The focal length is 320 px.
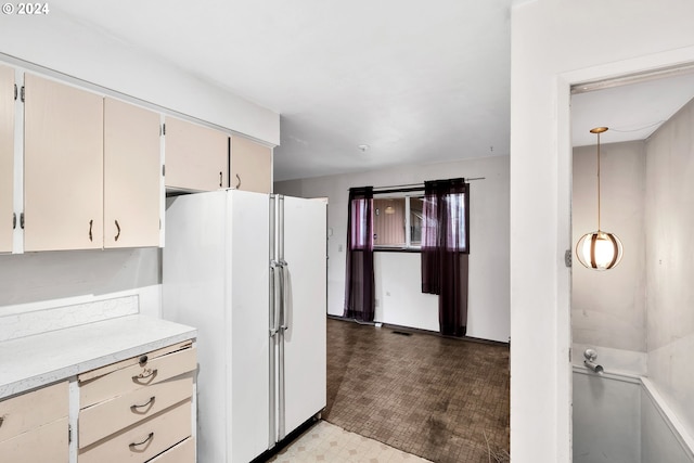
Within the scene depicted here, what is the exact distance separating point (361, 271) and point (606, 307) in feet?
12.4

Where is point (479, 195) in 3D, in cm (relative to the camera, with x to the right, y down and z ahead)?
(182, -49, 437)

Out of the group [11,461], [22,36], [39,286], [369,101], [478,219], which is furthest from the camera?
[478,219]

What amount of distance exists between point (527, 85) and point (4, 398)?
2323 mm

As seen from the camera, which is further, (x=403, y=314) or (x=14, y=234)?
(x=403, y=314)

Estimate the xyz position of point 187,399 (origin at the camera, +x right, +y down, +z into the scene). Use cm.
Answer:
(-87, 91, 173)

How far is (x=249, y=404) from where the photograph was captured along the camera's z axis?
192 cm

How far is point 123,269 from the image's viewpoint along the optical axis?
204 centimetres

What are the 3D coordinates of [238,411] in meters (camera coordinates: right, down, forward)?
(-0.63, 1.04, 1.85)

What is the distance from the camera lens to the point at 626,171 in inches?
62.1

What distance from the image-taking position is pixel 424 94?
232 centimetres

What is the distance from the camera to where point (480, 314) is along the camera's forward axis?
14.3 feet

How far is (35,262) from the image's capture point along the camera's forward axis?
170cm

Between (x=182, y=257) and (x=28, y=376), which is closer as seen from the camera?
(x=28, y=376)

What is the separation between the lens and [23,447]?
3.91 feet

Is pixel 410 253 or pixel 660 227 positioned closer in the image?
pixel 660 227

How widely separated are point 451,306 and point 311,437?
2.82 meters

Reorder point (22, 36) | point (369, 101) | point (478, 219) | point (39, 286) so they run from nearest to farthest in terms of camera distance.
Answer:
1. point (22, 36)
2. point (39, 286)
3. point (369, 101)
4. point (478, 219)

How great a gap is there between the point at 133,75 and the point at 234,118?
2.17 feet

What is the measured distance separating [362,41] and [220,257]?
1.42m

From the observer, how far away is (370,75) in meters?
2.03

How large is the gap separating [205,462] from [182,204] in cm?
158

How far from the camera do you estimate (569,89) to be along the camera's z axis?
128cm
